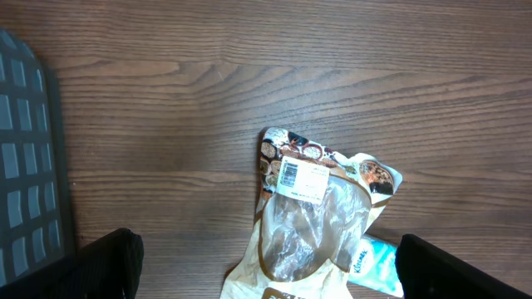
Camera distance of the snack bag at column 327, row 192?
About 272 mm from the camera.
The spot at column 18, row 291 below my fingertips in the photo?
Yes.
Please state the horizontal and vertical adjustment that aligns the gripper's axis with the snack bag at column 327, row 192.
It's 61 mm right and 85 mm down.
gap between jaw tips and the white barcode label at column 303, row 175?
I estimate 179 mm.
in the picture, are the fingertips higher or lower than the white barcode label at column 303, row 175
In the picture, the fingertips appear lower than the white barcode label at column 303, row 175.
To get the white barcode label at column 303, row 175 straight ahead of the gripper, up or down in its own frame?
It's down.
